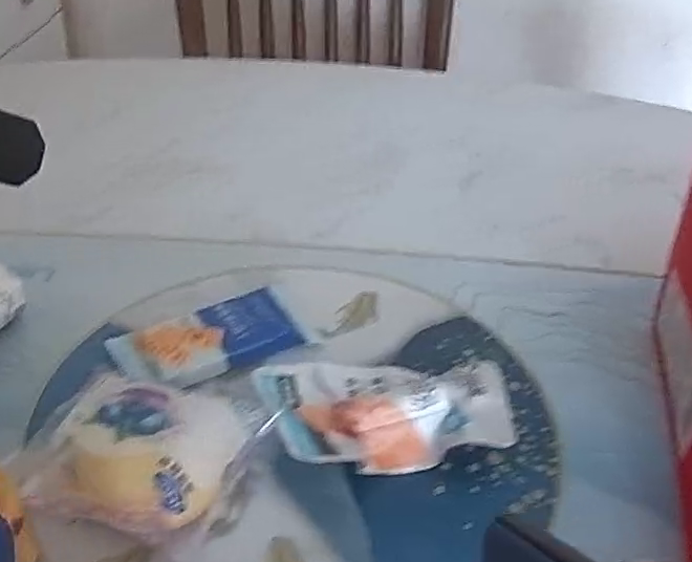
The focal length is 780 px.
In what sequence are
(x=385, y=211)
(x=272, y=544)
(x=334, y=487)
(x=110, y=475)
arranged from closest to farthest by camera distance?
1. (x=110, y=475)
2. (x=272, y=544)
3. (x=334, y=487)
4. (x=385, y=211)

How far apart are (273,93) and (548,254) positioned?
29.3cm

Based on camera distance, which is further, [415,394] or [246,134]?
[246,134]

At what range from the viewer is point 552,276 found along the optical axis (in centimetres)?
45.5

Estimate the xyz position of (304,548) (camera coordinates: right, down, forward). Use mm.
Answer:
(-15, 106, 296)

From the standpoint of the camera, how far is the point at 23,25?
1161 mm

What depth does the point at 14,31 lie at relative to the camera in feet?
3.69

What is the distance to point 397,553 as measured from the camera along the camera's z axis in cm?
29.7

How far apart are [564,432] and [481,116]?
344 millimetres

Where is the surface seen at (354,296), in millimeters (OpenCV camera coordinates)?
(5, 8, 431)

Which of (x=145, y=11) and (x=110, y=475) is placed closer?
(x=110, y=475)

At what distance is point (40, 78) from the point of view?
27.17 inches

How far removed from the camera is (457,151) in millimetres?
577

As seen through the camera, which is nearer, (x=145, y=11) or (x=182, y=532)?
(x=182, y=532)

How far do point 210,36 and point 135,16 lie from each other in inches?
7.47

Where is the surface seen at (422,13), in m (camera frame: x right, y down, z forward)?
(0.134, -0.449, 1.255)

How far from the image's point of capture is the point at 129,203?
0.51 m

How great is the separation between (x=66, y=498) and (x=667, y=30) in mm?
1315

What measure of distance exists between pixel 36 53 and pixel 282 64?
718 millimetres

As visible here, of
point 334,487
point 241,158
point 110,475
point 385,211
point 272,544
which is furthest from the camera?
point 241,158

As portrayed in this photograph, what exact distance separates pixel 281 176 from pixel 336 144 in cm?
6.2

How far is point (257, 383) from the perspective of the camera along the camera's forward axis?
350 millimetres

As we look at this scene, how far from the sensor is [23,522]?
0.27 meters
